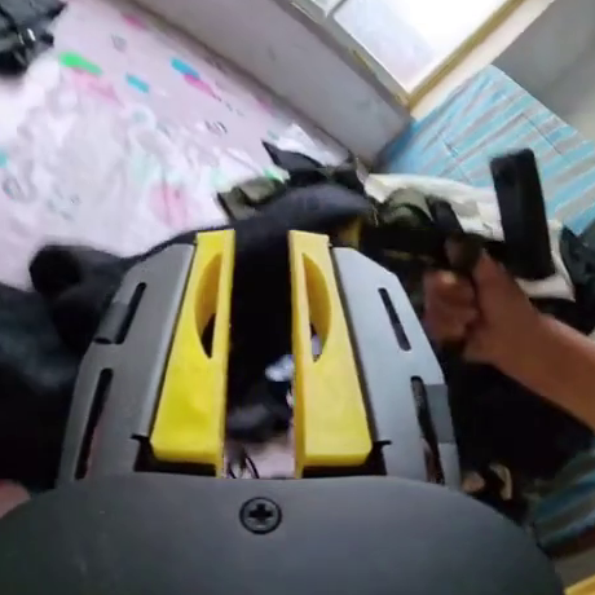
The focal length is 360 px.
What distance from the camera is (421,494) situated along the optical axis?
57mm

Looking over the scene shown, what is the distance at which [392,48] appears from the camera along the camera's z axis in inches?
84.41

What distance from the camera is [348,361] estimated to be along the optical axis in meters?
0.09

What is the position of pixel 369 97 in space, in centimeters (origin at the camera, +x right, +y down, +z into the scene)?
(51.8, -132.3, 219.7)

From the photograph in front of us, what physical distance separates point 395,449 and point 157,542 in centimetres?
4.6

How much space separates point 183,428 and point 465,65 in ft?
10.02

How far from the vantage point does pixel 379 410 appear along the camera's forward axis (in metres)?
0.07

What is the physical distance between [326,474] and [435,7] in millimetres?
2901

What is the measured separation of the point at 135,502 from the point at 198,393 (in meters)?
0.03

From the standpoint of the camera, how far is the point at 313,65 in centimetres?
194.4

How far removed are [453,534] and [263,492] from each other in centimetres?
3.2

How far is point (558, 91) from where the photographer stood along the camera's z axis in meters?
2.33

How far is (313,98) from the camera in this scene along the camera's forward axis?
6.997 feet

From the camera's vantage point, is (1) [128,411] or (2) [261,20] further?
(2) [261,20]

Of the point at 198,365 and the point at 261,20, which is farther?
the point at 261,20

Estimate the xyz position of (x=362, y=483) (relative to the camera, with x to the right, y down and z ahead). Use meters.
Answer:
(0.011, 0.031, 0.058)

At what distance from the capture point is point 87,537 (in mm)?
44

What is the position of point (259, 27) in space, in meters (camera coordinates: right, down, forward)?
(-0.184, -1.524, 1.693)

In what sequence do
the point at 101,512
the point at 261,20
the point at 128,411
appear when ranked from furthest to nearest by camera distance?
1. the point at 261,20
2. the point at 128,411
3. the point at 101,512

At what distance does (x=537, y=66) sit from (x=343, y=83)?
171.2 centimetres

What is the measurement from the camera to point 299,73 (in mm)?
1966

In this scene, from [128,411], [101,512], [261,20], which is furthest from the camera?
[261,20]
